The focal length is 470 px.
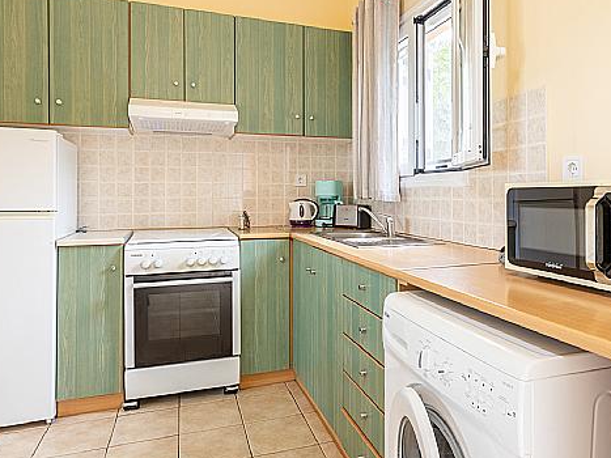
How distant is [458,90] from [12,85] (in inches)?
89.6

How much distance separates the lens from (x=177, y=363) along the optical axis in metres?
2.64

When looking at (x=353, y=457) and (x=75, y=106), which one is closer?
(x=353, y=457)

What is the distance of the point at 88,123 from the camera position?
106 inches

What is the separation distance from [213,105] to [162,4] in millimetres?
813

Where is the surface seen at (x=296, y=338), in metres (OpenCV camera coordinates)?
(-0.05, 0.64, 2.82)

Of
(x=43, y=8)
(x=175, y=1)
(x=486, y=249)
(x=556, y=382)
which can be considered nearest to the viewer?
(x=556, y=382)

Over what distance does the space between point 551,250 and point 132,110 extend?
89.5 inches

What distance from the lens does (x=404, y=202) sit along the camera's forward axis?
8.94ft

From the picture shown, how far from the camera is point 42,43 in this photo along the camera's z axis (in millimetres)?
2572

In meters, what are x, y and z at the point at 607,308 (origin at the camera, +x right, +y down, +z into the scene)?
(0.64, 0.17, 0.97)

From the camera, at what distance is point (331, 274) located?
2120 millimetres

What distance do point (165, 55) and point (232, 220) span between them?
3.72 feet

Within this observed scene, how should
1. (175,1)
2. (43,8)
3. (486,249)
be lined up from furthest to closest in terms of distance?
(175,1)
(43,8)
(486,249)

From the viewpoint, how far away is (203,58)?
2854 mm

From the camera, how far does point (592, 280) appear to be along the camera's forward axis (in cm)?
109

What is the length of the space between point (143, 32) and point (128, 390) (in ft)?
6.55

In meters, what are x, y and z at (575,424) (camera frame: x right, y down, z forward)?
(0.49, 0.36, 0.85)

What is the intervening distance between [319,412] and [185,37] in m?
2.25

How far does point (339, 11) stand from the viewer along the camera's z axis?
11.4ft

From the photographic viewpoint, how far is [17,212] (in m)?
2.34

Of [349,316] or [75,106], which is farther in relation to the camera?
[75,106]

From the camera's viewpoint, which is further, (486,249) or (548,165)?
(486,249)
